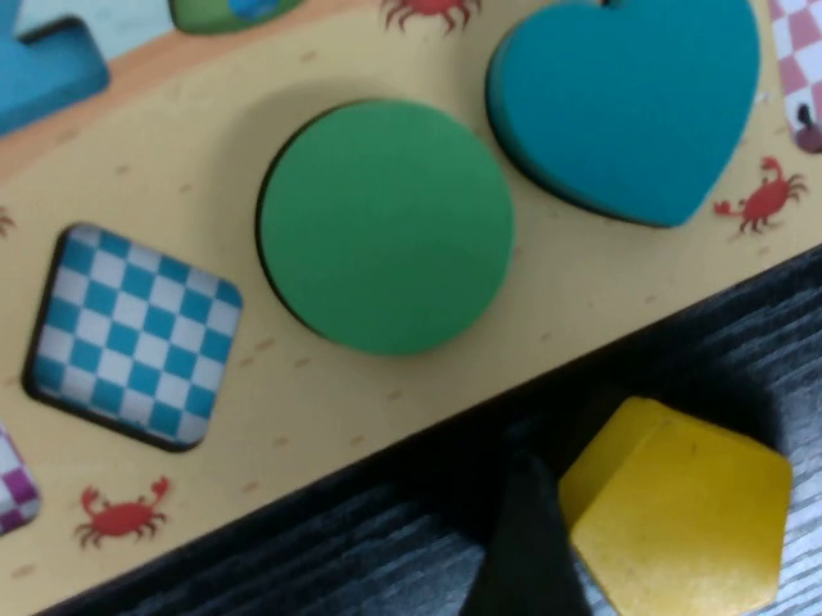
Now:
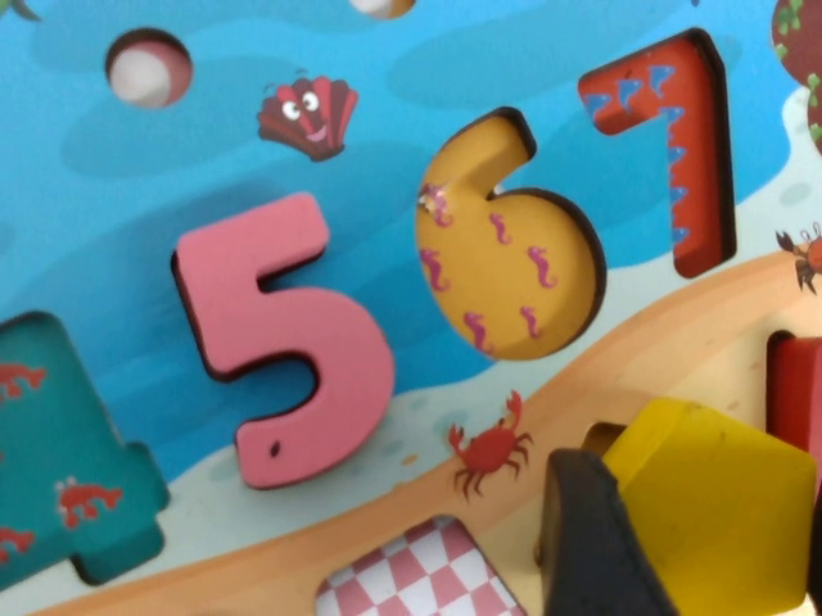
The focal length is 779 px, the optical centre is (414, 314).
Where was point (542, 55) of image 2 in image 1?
out of view
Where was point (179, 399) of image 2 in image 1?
out of view
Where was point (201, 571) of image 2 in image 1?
out of view
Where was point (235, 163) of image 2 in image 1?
out of view
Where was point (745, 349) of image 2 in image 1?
out of view
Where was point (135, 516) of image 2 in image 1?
out of view
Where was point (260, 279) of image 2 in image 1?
out of view
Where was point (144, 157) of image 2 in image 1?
out of view
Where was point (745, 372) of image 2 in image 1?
out of view
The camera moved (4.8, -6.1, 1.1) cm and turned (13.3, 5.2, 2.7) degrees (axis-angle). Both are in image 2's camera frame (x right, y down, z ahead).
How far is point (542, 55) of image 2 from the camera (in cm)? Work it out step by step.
Same point in image 1: out of view, so can't triangulate
Depth by eye: about 12.9 cm
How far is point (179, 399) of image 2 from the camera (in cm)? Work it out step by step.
Same point in image 1: out of view, so can't triangulate
Depth by eye: about 10.9 cm
